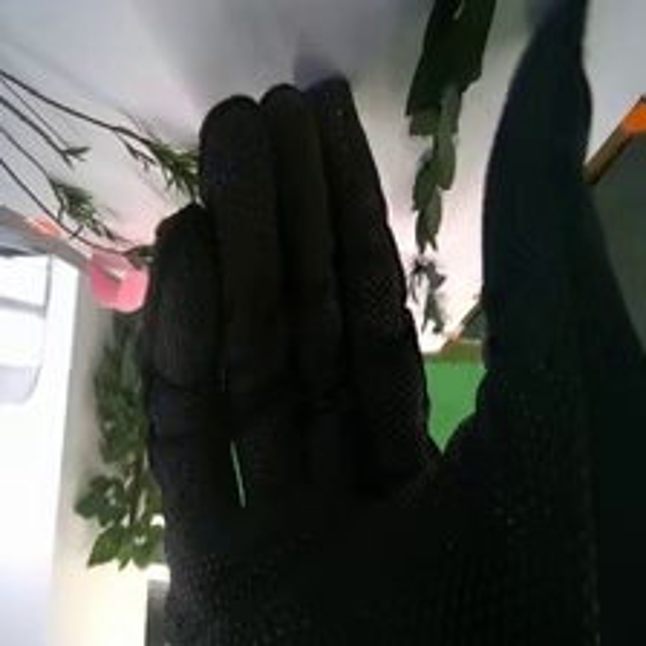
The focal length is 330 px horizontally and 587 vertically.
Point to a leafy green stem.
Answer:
(436, 160)

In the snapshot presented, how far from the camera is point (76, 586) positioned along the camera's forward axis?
229.8 cm

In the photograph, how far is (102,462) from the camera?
2480 millimetres

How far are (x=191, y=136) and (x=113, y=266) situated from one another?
135 mm

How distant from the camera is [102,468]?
247.6cm

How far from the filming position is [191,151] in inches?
5.91

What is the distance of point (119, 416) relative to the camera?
8.266 ft

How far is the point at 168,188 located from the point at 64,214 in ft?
0.263

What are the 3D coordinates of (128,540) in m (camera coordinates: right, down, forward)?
(-1.492, 0.934, 2.437)

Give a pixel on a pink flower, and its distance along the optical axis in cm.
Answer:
(119,284), 23.4 cm

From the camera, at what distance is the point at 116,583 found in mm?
2479

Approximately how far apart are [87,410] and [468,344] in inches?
116.38

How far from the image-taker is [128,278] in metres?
0.233

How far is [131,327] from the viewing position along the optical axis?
2612 mm

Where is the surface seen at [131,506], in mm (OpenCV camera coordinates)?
(-1484, 794, 2461)
